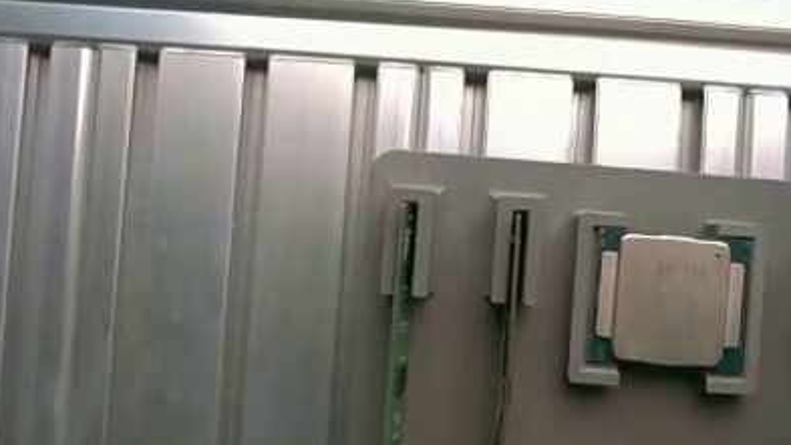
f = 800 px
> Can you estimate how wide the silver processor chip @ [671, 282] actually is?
3.8 cm
